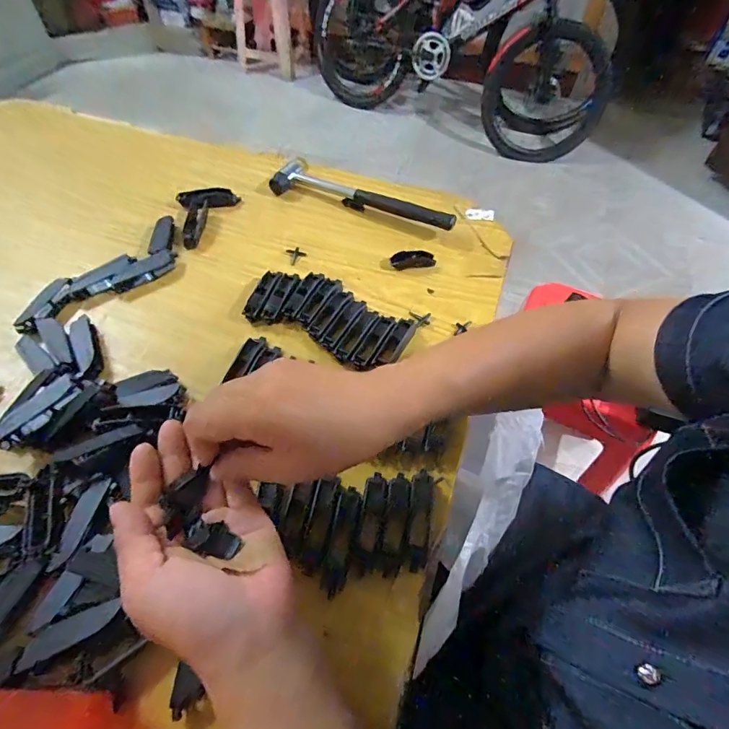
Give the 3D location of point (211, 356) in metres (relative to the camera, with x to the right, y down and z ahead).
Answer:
(-0.148, -0.008, 0.409)

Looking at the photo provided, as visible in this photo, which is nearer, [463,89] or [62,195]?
[62,195]

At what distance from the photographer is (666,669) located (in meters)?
0.194

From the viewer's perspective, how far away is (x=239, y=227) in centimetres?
52.1

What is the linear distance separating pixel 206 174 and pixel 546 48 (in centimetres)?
216.0

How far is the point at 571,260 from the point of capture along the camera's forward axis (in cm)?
190.1

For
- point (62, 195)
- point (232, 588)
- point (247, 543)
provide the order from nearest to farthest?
point (232, 588)
point (247, 543)
point (62, 195)

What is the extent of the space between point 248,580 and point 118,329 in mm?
312

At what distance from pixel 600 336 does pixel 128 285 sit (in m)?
0.453

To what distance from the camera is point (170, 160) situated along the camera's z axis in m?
0.599

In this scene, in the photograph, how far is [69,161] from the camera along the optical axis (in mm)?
589

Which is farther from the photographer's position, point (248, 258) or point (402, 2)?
point (402, 2)

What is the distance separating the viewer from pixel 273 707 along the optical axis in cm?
20.3

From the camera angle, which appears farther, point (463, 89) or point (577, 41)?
point (463, 89)

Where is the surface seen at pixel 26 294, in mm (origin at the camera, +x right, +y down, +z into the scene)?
(-366, -76, 459)

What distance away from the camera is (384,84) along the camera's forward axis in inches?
93.49

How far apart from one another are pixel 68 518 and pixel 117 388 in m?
0.103

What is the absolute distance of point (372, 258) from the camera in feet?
1.622

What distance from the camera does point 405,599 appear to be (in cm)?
29.3

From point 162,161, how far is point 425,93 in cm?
222.3

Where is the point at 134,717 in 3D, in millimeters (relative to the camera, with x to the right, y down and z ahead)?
(-135, 206, 248)

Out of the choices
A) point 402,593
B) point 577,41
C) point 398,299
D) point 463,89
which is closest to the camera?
point 402,593

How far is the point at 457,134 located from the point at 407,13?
0.593m
